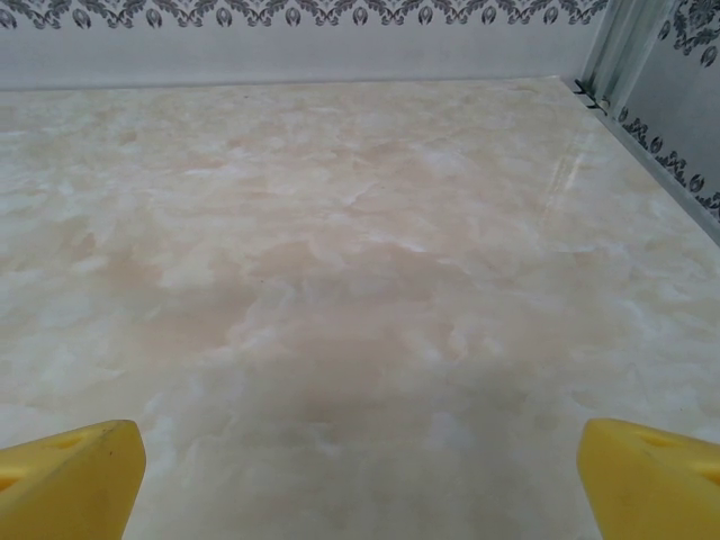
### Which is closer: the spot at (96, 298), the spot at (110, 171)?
spot at (96, 298)

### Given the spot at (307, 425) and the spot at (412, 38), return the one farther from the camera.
spot at (412, 38)

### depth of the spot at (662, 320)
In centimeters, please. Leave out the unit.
22.1

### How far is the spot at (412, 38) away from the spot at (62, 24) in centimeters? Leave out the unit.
30.6

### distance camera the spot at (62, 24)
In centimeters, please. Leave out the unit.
37.5

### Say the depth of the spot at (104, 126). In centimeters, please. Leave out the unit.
33.4

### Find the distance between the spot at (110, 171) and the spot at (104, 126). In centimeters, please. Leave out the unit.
6.4

